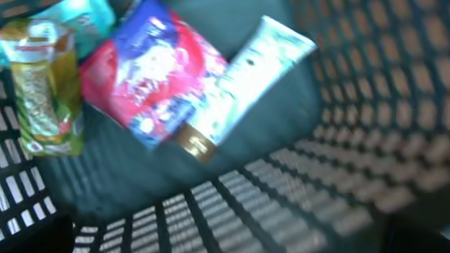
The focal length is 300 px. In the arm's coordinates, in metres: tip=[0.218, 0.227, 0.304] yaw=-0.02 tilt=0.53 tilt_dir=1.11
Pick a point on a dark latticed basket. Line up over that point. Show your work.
Dark latticed basket: pixel (388, 131)
Where the gripper would land: (165, 153)
Offset right in the image: about 0.211 m
Offset up in the image: about 0.031 m
Image right, in the arm's axes = (cos(yaw), sin(yaw)) = (cos(-0.02), sin(-0.02)) = (1.000, -0.020)
Image up, in the arm's axes = (-sin(yaw), cos(yaw)) = (0.020, 1.000)
Move = offset right * image right + offset up * image up = 0.211 * (1.000, -0.020) + 0.031 * (0.020, 1.000) = (0.212, 0.027) m
Goal = tip + move = (0.218, 0.227) + (0.212, 0.027) = (0.430, 0.254) m
Distance to move = sqrt(0.212^2 + 0.027^2) = 0.214 m
Lined up already (within 0.02 m)? 0.214 >= 0.02, so no
